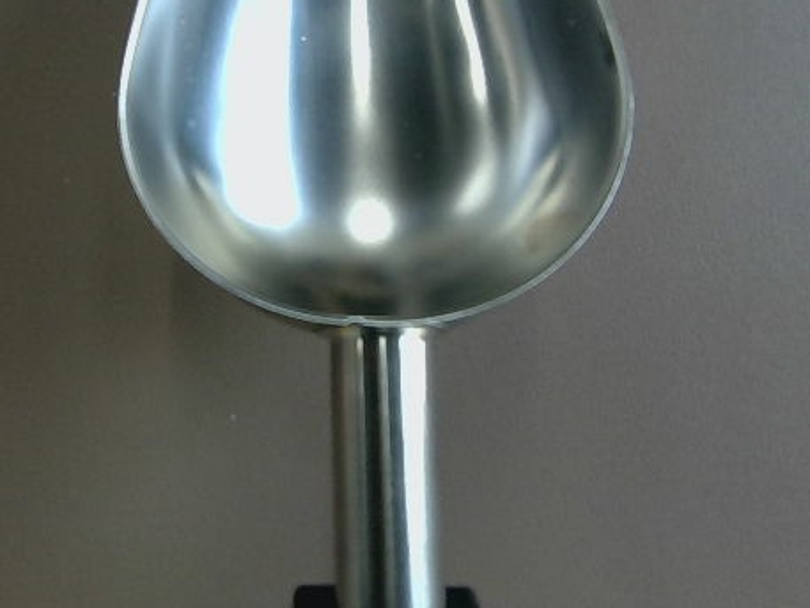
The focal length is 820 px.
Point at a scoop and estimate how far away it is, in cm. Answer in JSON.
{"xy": [376, 89], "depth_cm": 15.6}
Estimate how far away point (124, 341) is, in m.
0.220
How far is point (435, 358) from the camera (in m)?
0.218
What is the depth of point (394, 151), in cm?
15.3
